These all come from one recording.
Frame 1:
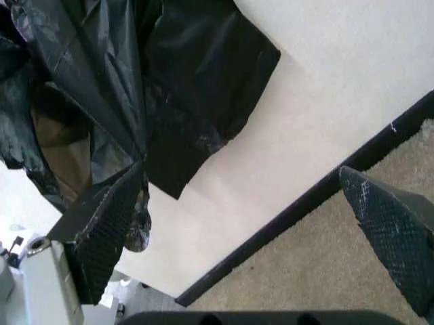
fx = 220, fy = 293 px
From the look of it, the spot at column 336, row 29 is 35.5 cm from the camera.
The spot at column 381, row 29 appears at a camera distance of 35.3 cm.
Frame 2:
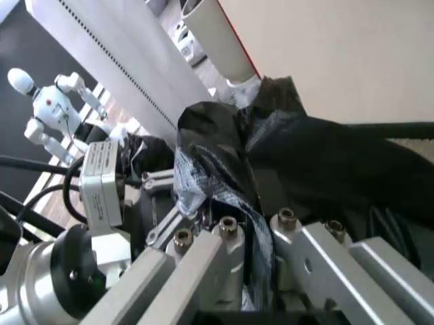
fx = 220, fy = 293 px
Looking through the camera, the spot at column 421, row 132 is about 59.9 cm away.
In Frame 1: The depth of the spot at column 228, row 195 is 55.1 cm.
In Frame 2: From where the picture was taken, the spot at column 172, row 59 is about 123.3 cm away.
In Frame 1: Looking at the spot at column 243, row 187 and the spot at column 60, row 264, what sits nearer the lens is the spot at column 60, row 264.
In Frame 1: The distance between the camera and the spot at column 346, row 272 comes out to 46.2 cm.
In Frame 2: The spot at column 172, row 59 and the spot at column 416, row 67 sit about 104.9 cm from each other.
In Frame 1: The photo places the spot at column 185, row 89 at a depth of 35.0 cm.
